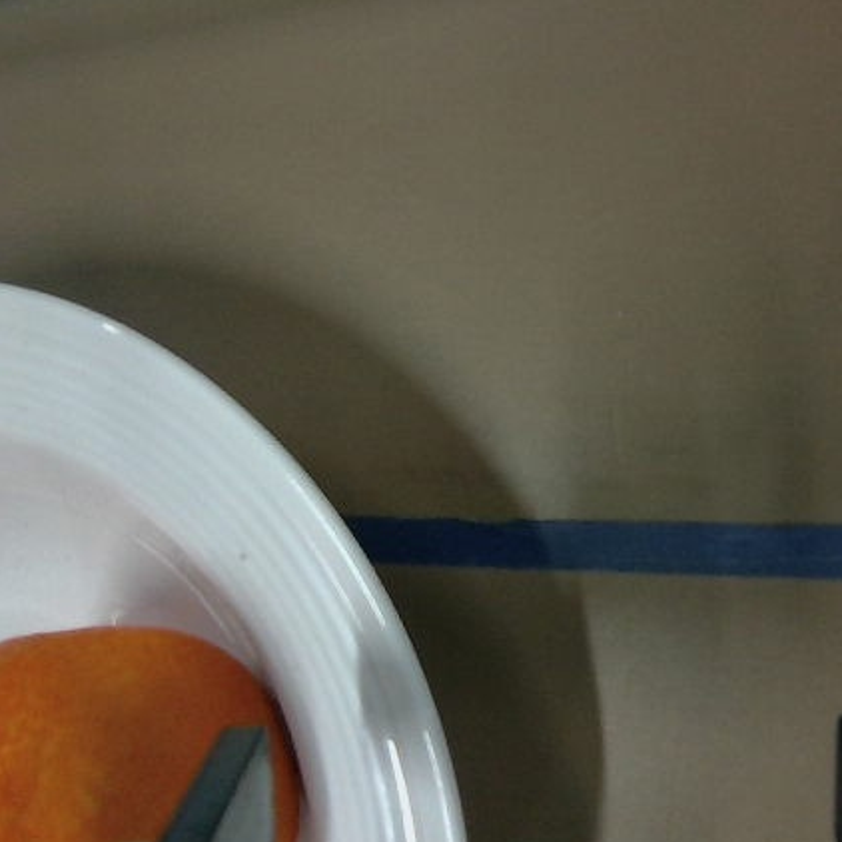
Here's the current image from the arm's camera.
In the image, to move the orange at x=56, y=747 to the white round plate at x=42, y=475, is the direction down or up? Return JSON.
Answer:
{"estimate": "up"}
Need to move the gripper away from the orange at x=56, y=747 — which way sideways should it go? Return JSON.
Answer:
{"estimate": "right"}
In the camera image, which side of the white round plate at x=42, y=475 is the hand on: right or left? Return JSON.
Answer:
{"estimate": "right"}
moving the gripper 0.07 m forward: do the fingertips end up past the white round plate at x=42, y=475? Return JSON.
Answer:
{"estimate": true}
